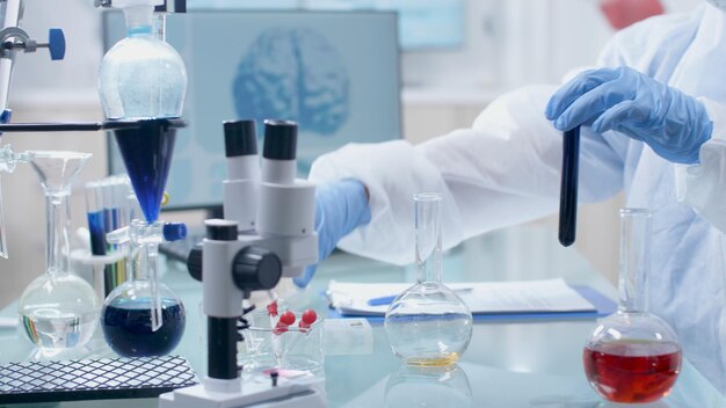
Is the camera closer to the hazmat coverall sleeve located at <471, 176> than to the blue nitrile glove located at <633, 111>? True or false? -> False.
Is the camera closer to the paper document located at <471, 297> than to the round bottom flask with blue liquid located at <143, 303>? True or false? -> False.
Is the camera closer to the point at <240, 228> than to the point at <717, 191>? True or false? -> True.
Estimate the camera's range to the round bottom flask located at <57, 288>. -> 4.6 feet.
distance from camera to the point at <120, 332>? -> 4.5 feet.
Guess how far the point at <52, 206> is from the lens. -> 4.6 feet.
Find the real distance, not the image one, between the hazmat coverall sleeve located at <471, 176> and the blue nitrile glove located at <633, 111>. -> 1.3 feet.
